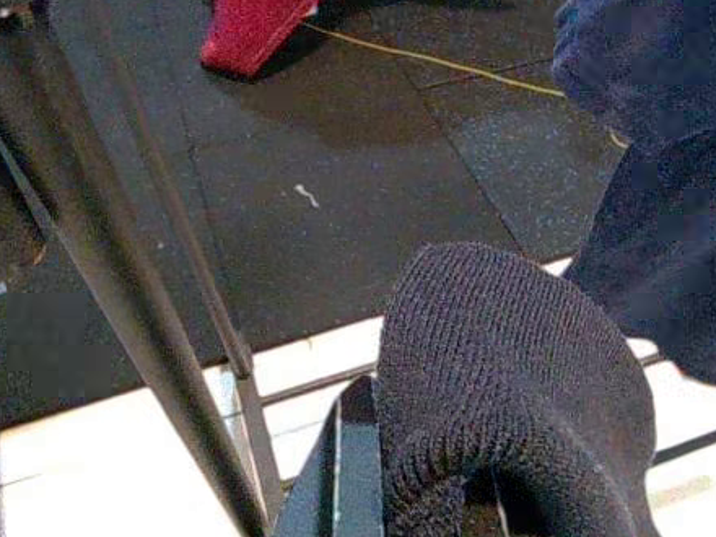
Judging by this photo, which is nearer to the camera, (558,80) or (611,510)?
(611,510)

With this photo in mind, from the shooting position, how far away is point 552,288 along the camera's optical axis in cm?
11.7

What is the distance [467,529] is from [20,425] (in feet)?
3.305

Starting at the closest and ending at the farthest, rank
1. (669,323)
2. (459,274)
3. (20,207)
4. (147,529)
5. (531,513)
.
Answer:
1. (531,513)
2. (459,274)
3. (20,207)
4. (669,323)
5. (147,529)

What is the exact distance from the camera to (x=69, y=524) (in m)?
0.847

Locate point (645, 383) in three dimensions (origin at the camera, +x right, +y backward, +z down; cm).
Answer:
(5.4, -12.5, 2.2)

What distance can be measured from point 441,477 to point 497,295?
0.041 meters

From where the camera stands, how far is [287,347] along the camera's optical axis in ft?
3.238

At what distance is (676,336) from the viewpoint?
21.45 inches

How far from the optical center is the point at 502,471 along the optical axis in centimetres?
7.5

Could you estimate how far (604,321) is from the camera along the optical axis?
0.399 ft

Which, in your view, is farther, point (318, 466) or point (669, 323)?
point (669, 323)

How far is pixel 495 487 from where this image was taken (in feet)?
0.242

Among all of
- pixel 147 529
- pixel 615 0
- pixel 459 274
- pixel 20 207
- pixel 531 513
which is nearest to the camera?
pixel 531 513

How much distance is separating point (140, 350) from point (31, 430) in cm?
84.9

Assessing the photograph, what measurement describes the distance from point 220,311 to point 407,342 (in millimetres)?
631

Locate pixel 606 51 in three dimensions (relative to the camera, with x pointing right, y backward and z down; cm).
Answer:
(14.0, -37.4, -12.3)

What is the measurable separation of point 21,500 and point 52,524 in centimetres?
5.9

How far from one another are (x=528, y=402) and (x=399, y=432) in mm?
16

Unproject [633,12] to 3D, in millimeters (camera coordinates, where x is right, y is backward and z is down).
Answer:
(148, -354, -138)

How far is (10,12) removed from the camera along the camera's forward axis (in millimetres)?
112

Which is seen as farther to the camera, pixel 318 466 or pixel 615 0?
pixel 615 0

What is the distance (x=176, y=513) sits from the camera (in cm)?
85.2
